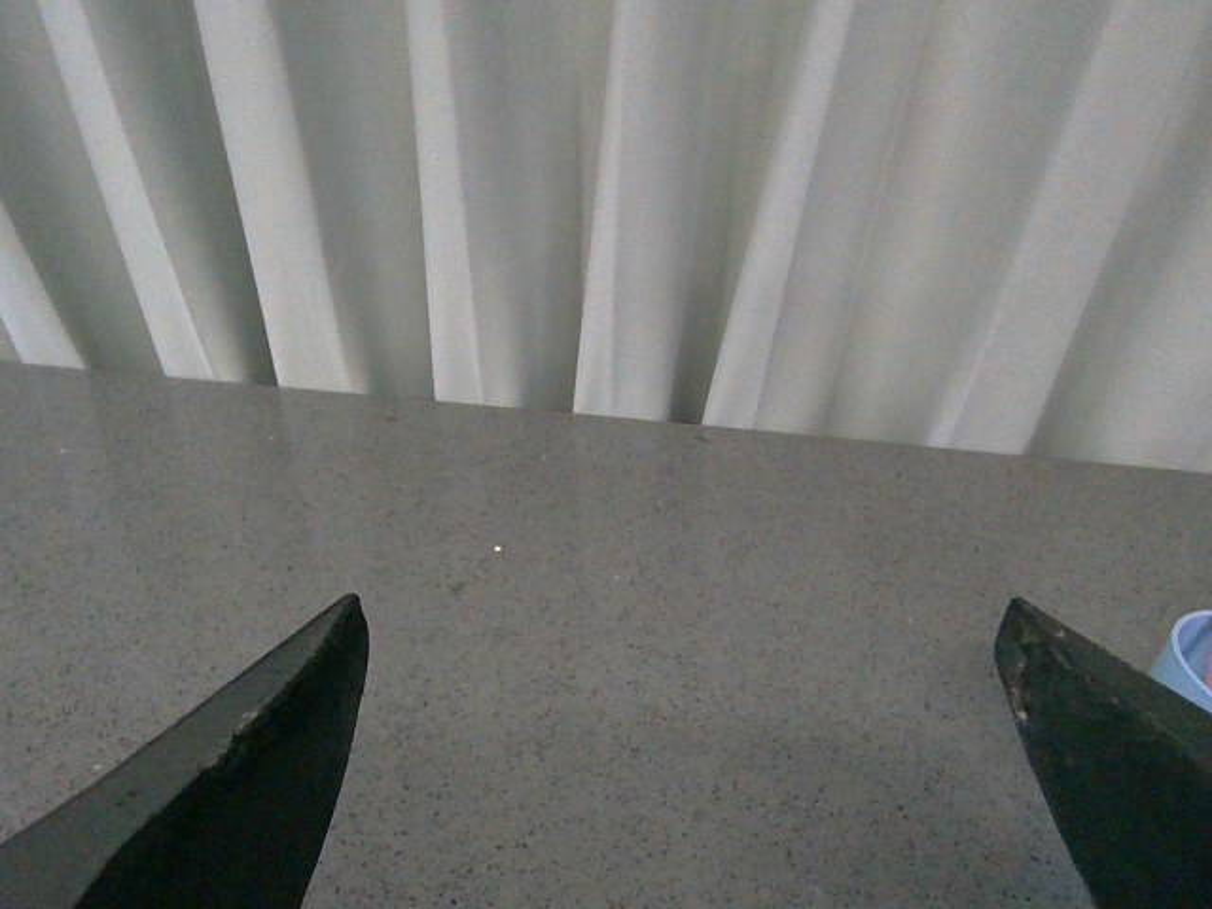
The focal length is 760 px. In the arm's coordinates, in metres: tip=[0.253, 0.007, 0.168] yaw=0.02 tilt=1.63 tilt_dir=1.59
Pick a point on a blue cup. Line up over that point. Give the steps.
Blue cup: pixel (1180, 667)
Going straight down, the gripper lands: below the image
Error right in the image: about 0.246 m
Error up in the image: about 0.167 m
Image right, in the arm's axes = (cos(yaw), sin(yaw)) = (cos(0.02), sin(0.02)) = (1.000, 0.020)
Image up, in the arm's axes = (-sin(yaw), cos(yaw)) = (-0.020, 1.000)
Move = error right * image right + error up * image up = 0.246 * (1.000, 0.020) + 0.167 * (-0.020, 1.000) = (0.243, 0.172) m
New position = tip + move = (0.253, 0.007) + (0.243, 0.172) = (0.496, 0.179) m
Distance to move = sqrt(0.243^2 + 0.172^2) = 0.298 m
Lined up before the move (within 0.02 m)? 0.298 >= 0.02, so no
